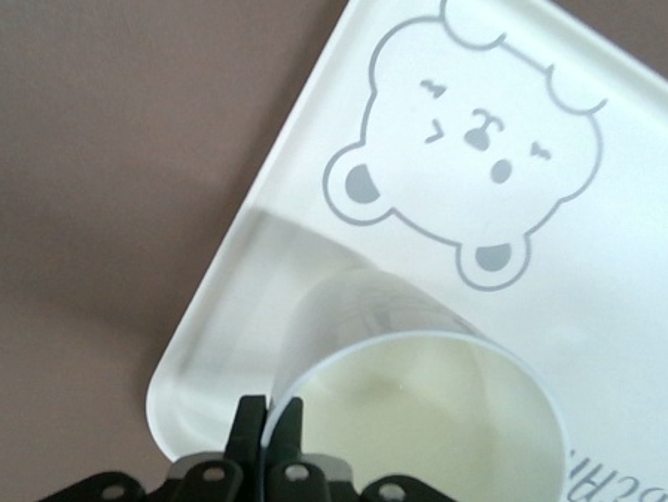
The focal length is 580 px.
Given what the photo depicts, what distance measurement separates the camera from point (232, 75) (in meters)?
0.206

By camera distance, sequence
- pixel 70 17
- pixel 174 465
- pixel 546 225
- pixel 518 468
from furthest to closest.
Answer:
pixel 546 225, pixel 70 17, pixel 518 468, pixel 174 465

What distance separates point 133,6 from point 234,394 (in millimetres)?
149

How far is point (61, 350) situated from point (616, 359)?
234 mm

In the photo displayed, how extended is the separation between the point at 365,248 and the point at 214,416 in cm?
8.9

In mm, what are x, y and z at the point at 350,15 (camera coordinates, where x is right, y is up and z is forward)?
(6, 83, 200)

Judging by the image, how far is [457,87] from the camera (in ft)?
0.712

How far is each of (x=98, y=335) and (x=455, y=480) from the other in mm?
141

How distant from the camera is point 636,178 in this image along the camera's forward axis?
9.43 inches

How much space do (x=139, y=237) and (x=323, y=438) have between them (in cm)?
10.1

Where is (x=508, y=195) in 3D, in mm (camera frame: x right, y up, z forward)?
(69, 22, 232)

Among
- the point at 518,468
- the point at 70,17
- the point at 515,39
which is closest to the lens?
the point at 518,468

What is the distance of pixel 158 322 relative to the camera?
8.85 inches

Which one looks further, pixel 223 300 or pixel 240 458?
pixel 223 300

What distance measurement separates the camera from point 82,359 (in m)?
0.223

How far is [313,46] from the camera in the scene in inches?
8.21

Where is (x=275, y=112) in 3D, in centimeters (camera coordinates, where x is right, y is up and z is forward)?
(-2.2, 5.2, 21.2)

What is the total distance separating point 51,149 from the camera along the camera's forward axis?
0.664 ft

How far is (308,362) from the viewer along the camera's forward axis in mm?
154

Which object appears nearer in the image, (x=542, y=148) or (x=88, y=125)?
(x=88, y=125)

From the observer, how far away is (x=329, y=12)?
0.207m

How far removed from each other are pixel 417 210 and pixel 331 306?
0.182 ft

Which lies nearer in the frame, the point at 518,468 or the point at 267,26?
the point at 518,468
